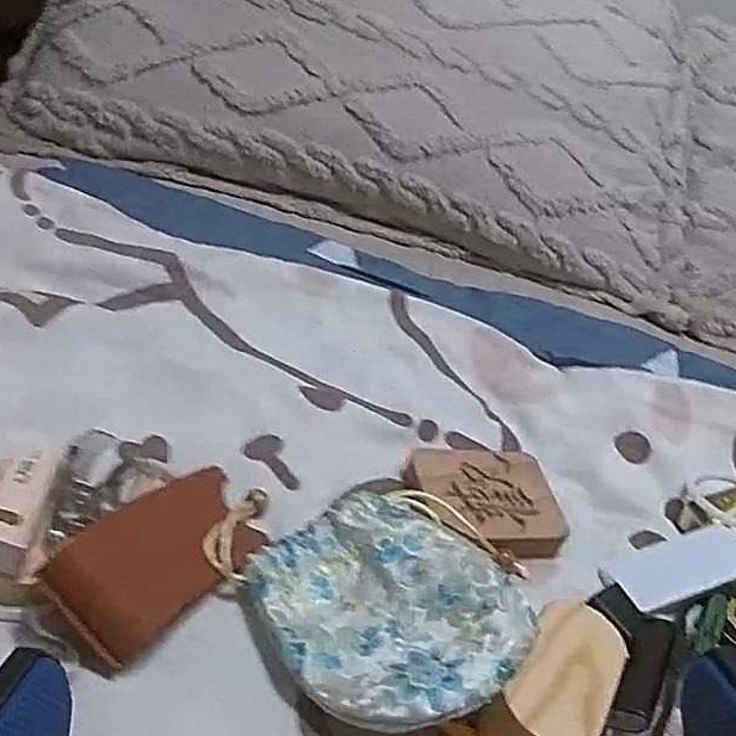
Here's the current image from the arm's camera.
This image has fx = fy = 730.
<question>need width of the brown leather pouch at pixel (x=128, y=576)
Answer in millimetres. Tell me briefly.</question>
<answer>Best guess: 44 mm.</answer>
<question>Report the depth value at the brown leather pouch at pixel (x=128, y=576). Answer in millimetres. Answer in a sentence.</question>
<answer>I'd say 245 mm.</answer>
